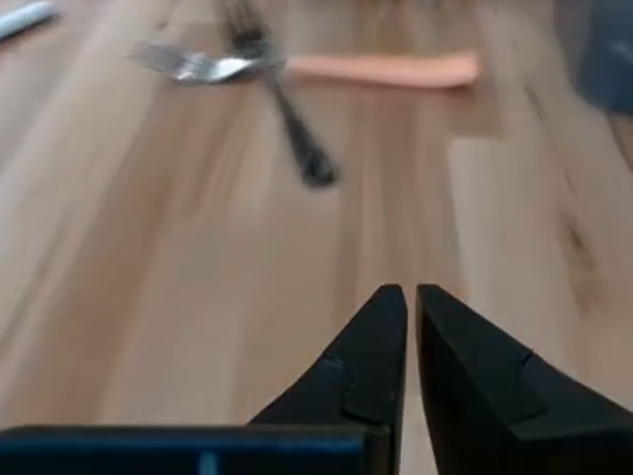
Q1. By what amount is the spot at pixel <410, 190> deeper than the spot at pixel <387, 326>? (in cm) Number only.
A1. 17.9

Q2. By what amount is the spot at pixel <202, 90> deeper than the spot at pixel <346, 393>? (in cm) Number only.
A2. 26.2

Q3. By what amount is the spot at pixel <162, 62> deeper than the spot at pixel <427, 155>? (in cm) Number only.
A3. 6.9

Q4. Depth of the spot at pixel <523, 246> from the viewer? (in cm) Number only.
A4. 23.7

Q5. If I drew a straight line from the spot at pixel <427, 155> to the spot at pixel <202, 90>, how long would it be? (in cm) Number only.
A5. 13.8

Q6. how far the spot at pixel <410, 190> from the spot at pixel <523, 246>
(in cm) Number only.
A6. 5.9

